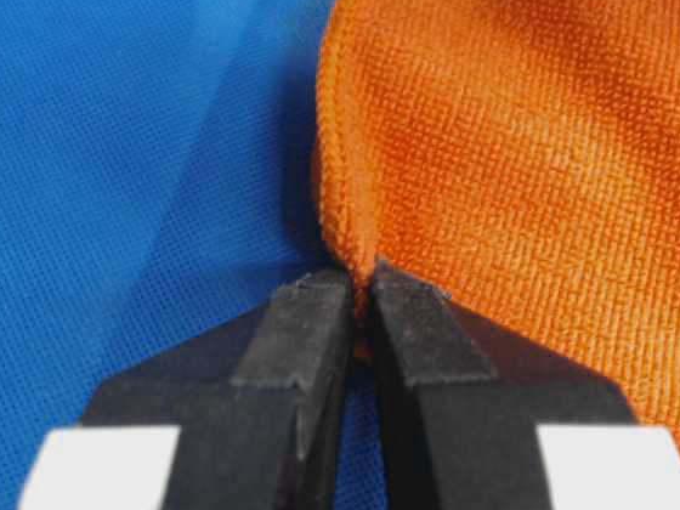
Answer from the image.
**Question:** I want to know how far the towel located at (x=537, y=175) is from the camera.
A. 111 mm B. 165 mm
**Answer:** B.

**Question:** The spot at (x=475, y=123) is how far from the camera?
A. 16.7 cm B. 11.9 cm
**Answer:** A.

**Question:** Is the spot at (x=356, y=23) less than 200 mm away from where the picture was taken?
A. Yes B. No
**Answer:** A.

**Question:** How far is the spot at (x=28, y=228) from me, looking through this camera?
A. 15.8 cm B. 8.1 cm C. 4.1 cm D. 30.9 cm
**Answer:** A.

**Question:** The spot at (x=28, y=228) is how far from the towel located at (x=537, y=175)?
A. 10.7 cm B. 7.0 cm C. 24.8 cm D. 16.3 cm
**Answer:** A.

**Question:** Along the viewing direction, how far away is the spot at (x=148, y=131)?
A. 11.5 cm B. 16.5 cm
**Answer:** B.

